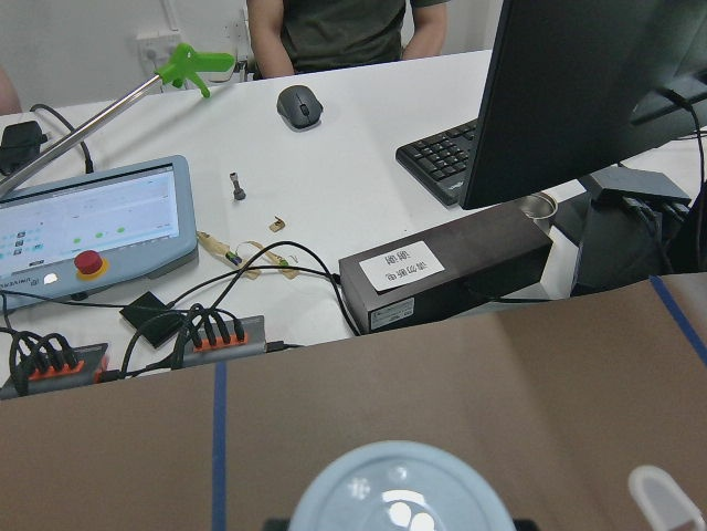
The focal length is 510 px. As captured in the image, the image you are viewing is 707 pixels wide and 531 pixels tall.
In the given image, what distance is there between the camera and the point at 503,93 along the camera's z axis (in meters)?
0.404

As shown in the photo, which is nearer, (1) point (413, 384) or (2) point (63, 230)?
(1) point (413, 384)

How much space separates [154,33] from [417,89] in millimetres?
1550

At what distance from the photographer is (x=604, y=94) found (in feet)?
1.493

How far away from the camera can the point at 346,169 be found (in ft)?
2.562

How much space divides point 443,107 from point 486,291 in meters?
0.429

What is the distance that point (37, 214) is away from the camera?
27.58 inches

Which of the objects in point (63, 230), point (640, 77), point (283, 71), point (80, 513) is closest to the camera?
point (80, 513)

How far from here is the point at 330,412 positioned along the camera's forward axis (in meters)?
0.404

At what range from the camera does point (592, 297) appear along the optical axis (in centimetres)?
46.5

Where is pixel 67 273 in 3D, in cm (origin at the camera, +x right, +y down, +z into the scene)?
(-34.6, 1.2, 61.6)

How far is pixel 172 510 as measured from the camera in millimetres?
359

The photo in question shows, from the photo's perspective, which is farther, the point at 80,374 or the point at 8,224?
the point at 8,224

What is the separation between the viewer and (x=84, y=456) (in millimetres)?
389

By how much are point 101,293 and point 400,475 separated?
0.527 metres

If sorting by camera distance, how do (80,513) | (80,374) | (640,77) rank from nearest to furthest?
(80,513) → (640,77) → (80,374)

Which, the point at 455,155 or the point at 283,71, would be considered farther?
the point at 283,71

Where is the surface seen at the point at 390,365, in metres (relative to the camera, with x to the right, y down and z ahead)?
(0.030, 0.085, 0.428)

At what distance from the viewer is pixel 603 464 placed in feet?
1.204

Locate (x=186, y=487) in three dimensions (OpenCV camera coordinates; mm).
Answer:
(-122, 162, 369)

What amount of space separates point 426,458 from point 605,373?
0.846 feet

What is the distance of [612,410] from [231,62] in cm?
84.0

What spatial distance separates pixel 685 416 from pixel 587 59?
0.951ft
